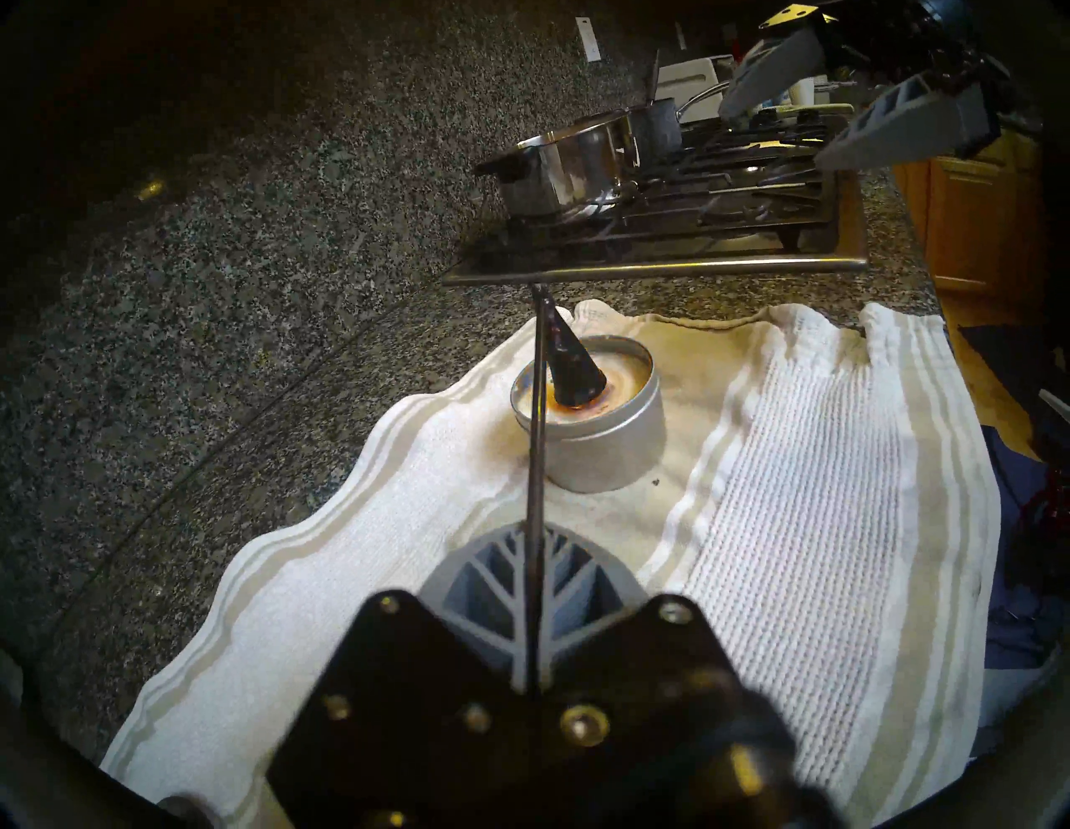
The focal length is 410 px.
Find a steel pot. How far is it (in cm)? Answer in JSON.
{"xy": [581, 165], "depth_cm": 47.4}
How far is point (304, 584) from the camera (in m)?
0.227
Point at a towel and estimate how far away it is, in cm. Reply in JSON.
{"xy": [819, 502], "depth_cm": 17.1}
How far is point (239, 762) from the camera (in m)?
0.151
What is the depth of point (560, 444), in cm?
20.0
